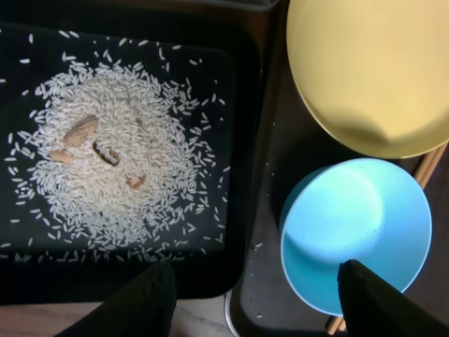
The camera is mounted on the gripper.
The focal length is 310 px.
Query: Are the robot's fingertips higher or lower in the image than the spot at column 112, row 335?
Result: Higher.
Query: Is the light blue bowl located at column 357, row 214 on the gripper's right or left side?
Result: right
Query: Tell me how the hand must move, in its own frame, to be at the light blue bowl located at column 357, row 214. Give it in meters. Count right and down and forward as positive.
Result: (+0.092, +0.083, +0.154)
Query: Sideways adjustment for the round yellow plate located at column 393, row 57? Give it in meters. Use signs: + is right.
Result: +0.116
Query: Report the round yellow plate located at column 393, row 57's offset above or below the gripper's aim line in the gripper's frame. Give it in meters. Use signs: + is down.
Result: -0.045
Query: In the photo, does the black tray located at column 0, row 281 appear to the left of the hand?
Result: Yes.
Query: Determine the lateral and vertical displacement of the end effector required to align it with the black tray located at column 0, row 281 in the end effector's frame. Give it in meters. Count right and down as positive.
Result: (-0.175, +0.088)
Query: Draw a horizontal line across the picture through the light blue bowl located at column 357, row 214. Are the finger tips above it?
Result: No.
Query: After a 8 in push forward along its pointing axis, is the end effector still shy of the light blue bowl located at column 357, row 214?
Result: No.
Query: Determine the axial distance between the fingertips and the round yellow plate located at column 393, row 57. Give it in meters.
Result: 0.198
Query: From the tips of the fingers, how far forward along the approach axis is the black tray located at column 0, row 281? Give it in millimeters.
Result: 81
